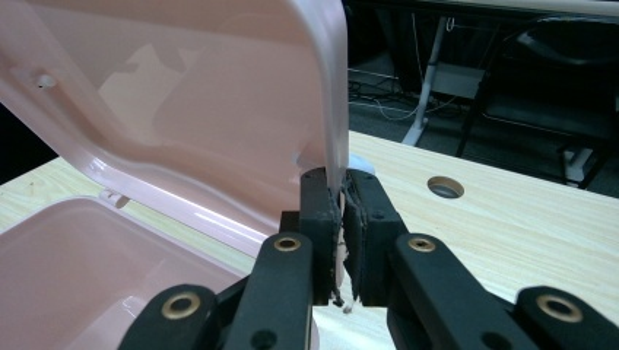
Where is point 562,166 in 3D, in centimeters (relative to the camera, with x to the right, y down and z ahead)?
(122.1, -4.2, 150.7)

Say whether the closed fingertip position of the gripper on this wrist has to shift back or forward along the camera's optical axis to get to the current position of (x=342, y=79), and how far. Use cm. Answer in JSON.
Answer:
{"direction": "back", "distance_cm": 3.0}

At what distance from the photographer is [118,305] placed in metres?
0.293

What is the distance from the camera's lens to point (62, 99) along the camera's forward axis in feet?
0.641

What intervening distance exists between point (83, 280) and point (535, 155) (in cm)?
189.9

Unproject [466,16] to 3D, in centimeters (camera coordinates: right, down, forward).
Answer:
(46.3, -46.6, 92.0)

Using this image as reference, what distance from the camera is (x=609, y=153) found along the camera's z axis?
1.000 m

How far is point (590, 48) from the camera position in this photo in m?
0.836

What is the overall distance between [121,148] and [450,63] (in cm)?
162.3

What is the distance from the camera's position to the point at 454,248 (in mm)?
356

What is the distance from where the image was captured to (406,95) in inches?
80.89

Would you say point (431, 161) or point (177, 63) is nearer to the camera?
point (177, 63)

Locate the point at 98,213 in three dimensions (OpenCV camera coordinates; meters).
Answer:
(-0.151, 0.027, 0.226)

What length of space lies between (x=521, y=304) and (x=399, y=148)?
0.481m

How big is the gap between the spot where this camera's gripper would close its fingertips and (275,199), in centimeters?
7.2

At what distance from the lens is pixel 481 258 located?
1.132 ft

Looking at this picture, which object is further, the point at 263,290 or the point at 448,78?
the point at 448,78

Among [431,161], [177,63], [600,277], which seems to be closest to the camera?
[177,63]

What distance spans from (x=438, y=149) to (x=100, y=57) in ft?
5.414

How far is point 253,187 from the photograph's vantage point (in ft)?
0.596

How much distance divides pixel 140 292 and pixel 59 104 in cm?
17.7

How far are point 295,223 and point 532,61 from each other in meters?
1.158

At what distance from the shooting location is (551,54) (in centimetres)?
90.0

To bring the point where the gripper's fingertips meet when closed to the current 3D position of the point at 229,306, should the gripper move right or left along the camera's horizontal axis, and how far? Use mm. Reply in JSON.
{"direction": "left", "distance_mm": 25}

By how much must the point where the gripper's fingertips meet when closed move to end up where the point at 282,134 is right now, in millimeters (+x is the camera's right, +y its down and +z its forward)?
(-21, -27, 32)

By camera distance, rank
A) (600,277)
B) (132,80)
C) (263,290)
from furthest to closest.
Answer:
(600,277), (132,80), (263,290)

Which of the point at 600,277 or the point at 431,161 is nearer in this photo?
the point at 600,277
